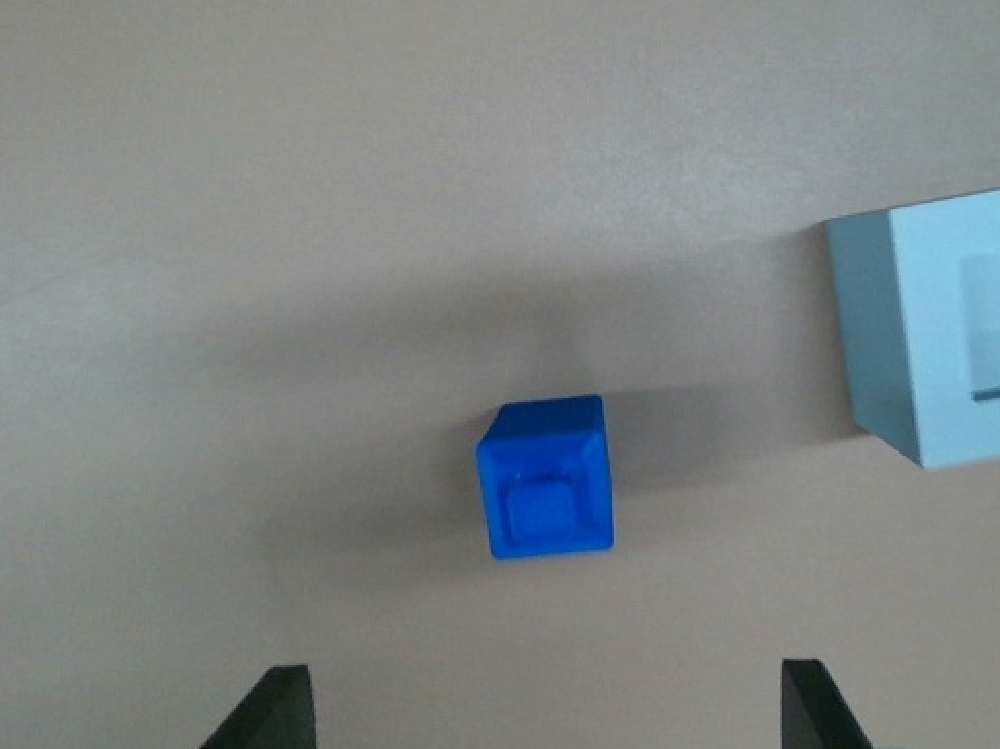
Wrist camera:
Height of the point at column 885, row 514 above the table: 0.0 in
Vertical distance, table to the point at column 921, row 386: 3.0 in
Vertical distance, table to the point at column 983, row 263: 2.9 in
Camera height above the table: 13.5 in
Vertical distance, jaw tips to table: 7.8 in
